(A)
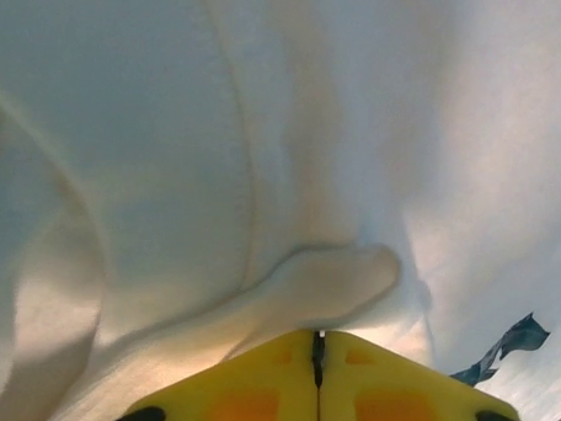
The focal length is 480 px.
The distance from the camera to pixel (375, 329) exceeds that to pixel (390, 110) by 41 millimeters.
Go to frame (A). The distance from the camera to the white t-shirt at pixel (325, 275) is 96 millimeters.
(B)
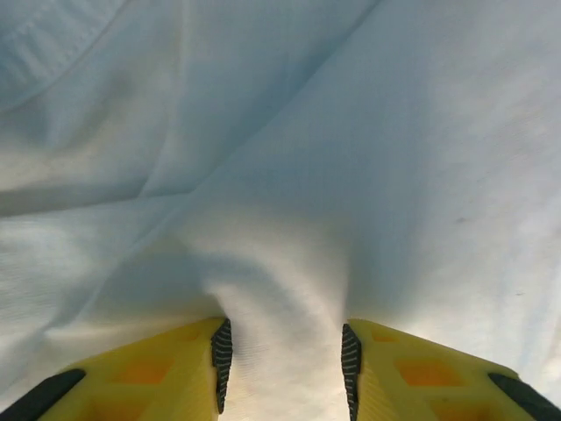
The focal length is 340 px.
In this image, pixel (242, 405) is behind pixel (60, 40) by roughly 42 millimeters.
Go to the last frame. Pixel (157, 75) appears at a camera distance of 71 millimeters.
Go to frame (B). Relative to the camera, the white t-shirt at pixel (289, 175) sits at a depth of 84 millimeters.
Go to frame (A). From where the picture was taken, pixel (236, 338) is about 96 millimeters away.
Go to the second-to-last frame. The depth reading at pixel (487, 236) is 126 millimeters.
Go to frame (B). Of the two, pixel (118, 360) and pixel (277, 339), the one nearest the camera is pixel (118, 360).
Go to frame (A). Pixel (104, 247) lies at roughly 71 millimeters from the camera.
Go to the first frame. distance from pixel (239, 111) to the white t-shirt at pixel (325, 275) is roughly 43 millimeters
